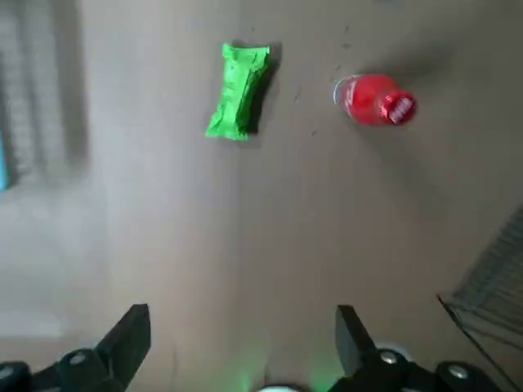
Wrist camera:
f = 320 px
Calculate the end-effector-frame translation, excluding approach, that aligns the gripper with the snack. (in cm)

Left 2.5 cm, up 15.8 cm.

What's the approach distance from the fingertips to the snack in cm?

25.5 cm.

